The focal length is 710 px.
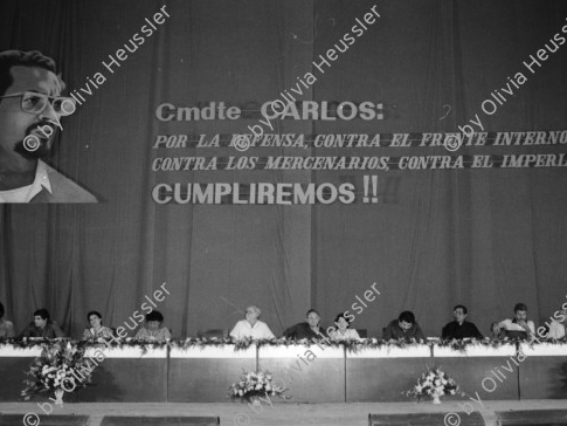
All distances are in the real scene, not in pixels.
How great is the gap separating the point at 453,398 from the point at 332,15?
577cm

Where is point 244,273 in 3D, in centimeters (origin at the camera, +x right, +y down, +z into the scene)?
(-53, 82, 966)

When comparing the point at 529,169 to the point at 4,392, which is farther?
the point at 529,169

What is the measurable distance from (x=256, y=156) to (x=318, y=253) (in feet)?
5.26

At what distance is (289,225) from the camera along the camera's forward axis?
9.71m

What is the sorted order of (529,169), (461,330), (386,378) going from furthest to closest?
(529,169) → (461,330) → (386,378)

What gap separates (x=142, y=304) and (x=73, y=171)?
83.6 inches

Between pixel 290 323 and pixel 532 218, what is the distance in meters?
3.62

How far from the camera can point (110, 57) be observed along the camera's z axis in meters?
10.2

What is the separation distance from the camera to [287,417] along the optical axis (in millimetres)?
6012

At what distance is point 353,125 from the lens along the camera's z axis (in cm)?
990

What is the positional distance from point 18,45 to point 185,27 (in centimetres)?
243

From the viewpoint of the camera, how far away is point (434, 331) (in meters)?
9.48

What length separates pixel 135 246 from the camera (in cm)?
982

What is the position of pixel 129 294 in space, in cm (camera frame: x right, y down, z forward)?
(-211, 111, 972)

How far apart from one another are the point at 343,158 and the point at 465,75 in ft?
6.96

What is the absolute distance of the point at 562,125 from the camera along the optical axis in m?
9.74

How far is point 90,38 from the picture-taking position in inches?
405

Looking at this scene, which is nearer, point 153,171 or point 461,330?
point 461,330

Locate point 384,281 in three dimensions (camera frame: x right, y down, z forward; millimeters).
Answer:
(1368, 930, 9551)

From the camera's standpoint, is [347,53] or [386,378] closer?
[386,378]

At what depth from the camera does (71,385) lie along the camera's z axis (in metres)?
6.73

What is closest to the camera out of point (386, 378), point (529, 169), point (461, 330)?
point (386, 378)
